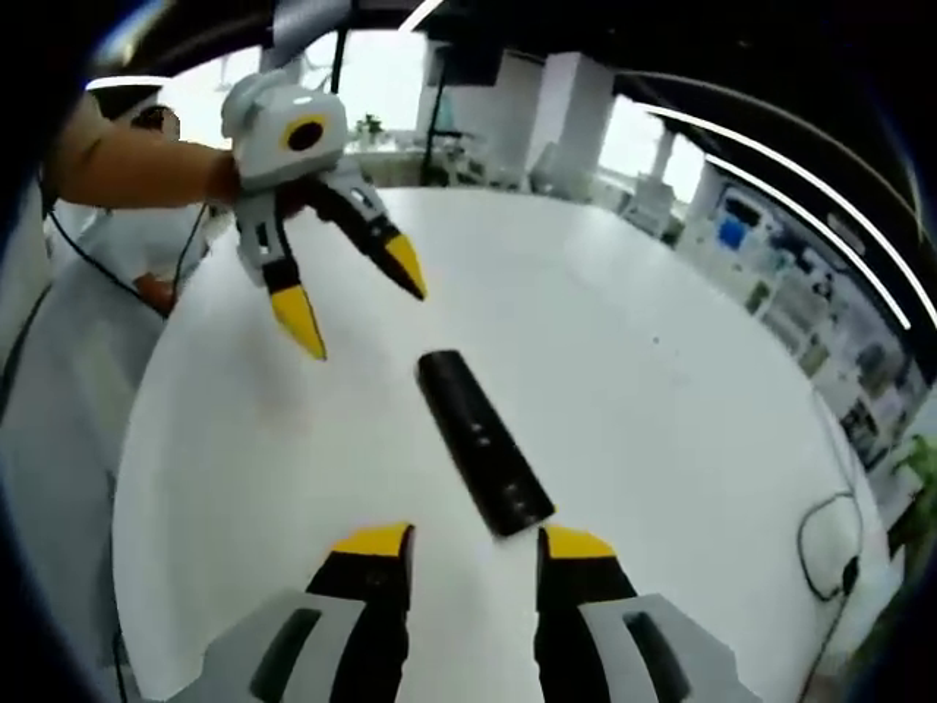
Input: Give your best guess for how wide the black remote control is. Use inches. Tell me briefly.
Output: Around 1.6 inches, I'd say.
Input: Where along the depth axis is the black remote control, counting from the camera? Use inches. Tell me briefly.
Output: 7.0 inches or so.
